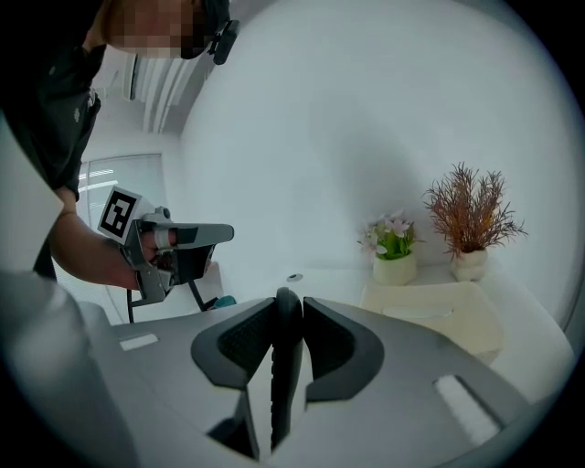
Q: From where this photo was taken, how far away is the point at column 340, row 156 (centimetres)?
A: It's roughly 43.3 cm from the lens.
Q: What is the true 3D distance from the point at column 340, row 156 to the point at column 228, row 169 (centimetres)?
A: I'd say 75.5 cm.
Q: How much further away from here is the point at column 209, row 122 than the point at column 345, row 262 (centimetres)?
A: About 39.0 cm.
Q: Range to the point at column 284, row 116 (centimetres)?
A: Looks like 51.1 cm.
Q: From where the camera is, is the point at column 183, row 153 the more distant one compared to the point at column 228, row 169?
A: yes
Q: Under 160 cm from the camera, the point at column 235, row 258?
A: yes
Q: I'd like to know the distance between the point at column 284, row 116 and the point at column 183, row 153. Use centimetres.
A: Looks like 187.8 cm.
